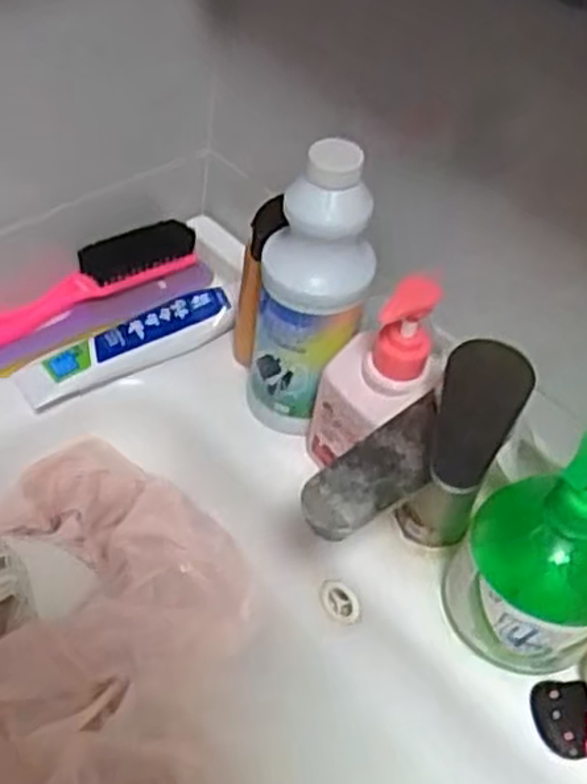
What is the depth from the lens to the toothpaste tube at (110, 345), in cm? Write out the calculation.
Opposite edges: (22, 396), (231, 300)
Actual size across the view ≈ 16.0 cm
Size in pixels = √((231 − 22)² + (396 − 300)²) = 230 px
Focal length ≈ 900 px
Depth = focal length × actual size ÷ size in pixels = 900 × 16.0 ÷ 230 = 62.6 cm
